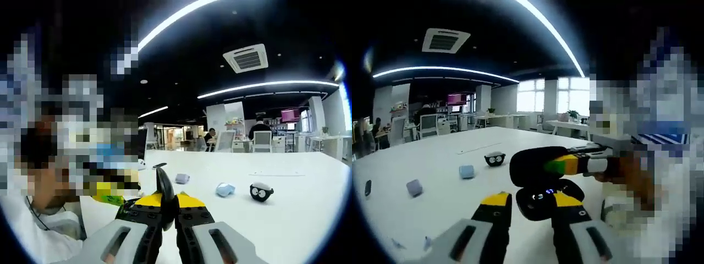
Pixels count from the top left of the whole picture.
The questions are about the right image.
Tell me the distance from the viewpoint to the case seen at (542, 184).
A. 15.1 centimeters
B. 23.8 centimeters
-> A. 15.1 centimeters
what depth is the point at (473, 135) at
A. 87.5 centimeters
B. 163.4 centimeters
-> A. 87.5 centimeters
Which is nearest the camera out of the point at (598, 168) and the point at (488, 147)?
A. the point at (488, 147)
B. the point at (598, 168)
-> B. the point at (598, 168)
